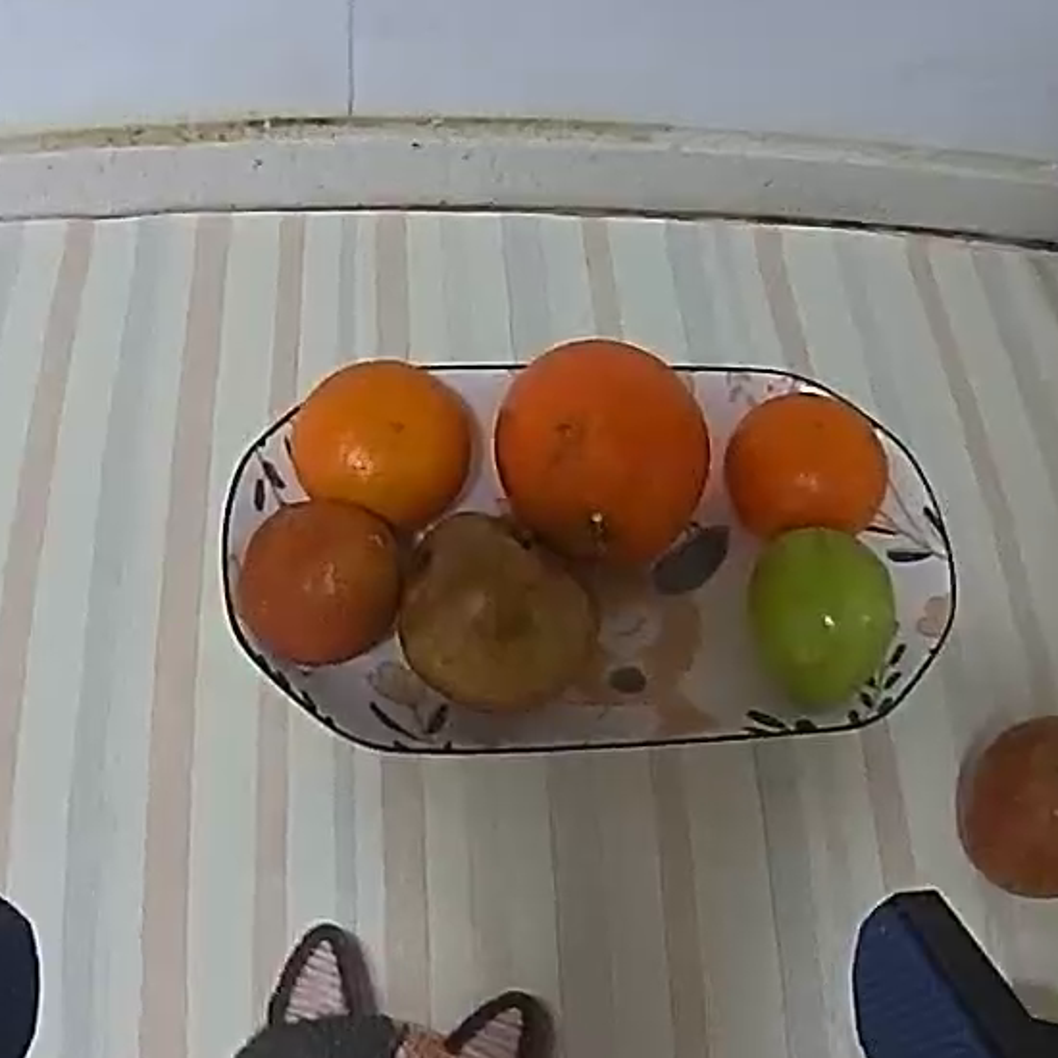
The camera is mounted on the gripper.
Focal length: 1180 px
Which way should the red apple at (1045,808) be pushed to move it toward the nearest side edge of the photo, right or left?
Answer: Right.
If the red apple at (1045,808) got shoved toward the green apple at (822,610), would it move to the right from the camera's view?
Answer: No.
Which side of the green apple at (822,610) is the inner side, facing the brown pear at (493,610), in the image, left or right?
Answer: Left.
